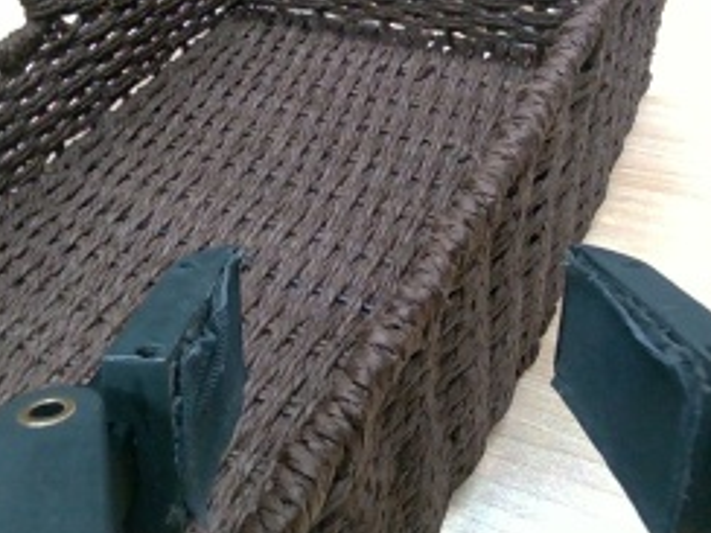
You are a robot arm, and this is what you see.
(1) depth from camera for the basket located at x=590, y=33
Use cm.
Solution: ~16.0 cm
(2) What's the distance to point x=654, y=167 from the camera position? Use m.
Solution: ~0.287 m
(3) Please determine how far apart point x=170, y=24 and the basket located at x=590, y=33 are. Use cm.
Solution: ~27.4 cm
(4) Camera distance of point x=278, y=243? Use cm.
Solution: ~26.6 cm
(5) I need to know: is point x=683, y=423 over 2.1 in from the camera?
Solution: yes
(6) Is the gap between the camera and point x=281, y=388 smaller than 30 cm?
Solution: yes
